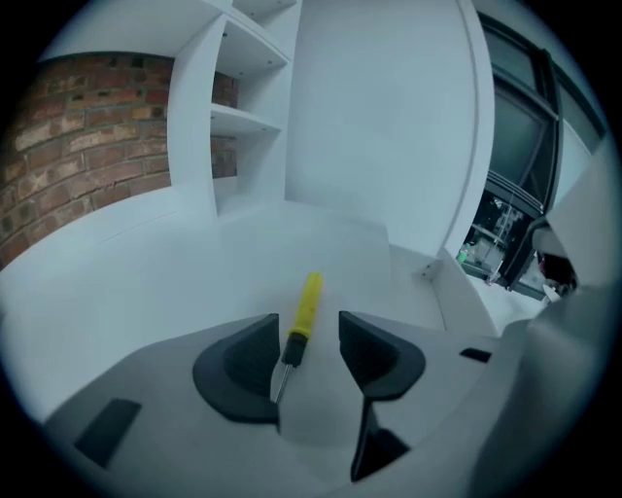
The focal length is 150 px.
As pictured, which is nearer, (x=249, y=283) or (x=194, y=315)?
(x=194, y=315)

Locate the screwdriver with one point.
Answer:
(303, 311)

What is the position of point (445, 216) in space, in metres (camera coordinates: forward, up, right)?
(0.567, 0.148, 0.675)

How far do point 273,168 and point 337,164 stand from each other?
1.205 ft

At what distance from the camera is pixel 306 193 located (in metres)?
0.810

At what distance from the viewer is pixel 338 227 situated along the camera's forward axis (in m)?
0.351

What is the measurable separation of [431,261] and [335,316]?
1.346 feet

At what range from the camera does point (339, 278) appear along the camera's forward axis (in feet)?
0.628

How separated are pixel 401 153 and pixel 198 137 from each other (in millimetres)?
751

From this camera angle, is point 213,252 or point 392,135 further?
point 392,135

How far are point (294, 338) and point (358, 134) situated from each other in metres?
0.799

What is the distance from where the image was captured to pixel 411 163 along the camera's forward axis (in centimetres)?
54.2

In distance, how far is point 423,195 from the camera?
0.578 metres

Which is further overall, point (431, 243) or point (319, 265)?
point (431, 243)

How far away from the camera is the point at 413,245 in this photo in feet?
2.277

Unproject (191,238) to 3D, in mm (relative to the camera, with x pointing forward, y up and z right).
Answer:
(225, 13, -214)

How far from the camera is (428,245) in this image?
0.661 metres

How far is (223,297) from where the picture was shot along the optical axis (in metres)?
0.139
